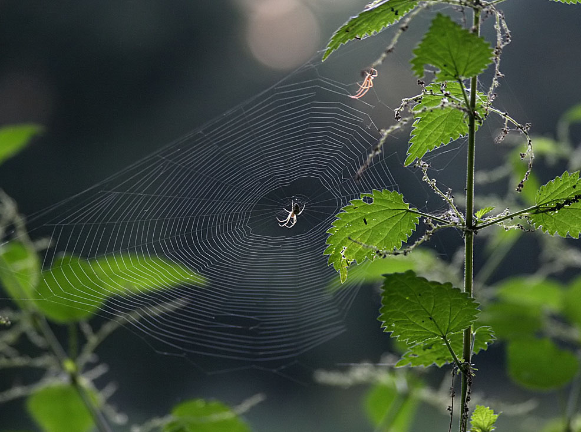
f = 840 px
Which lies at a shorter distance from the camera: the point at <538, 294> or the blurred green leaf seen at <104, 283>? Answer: the blurred green leaf seen at <104, 283>
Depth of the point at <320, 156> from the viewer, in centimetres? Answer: roughly 54.8 cm
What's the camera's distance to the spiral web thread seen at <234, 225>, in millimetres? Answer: roughly 657 mm
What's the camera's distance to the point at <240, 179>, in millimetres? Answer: roughly 618 mm
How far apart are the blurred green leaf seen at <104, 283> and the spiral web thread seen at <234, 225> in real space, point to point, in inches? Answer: roughly 8.9 in
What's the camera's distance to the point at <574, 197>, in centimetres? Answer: roughly 31.2 cm
